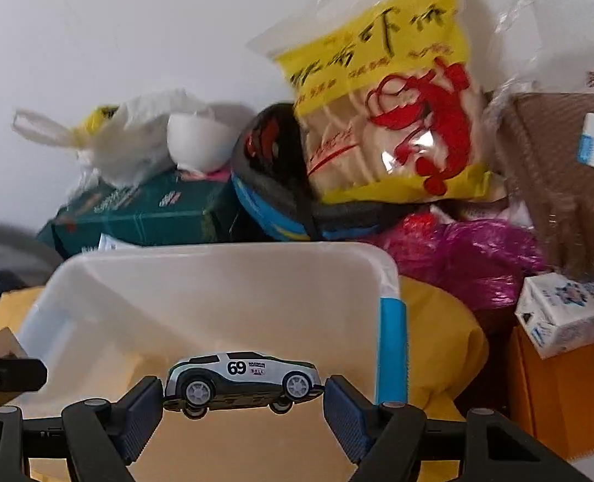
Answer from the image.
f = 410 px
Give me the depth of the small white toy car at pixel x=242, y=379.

127 millimetres

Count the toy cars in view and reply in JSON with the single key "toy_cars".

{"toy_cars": 1}

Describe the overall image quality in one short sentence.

The image is somewhat soft and grainy, but the main objects are still recognizable.

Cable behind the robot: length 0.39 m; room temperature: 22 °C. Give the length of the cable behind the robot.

0.39 m

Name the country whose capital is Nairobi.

Kenya

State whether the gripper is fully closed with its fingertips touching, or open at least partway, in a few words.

Open at least partway

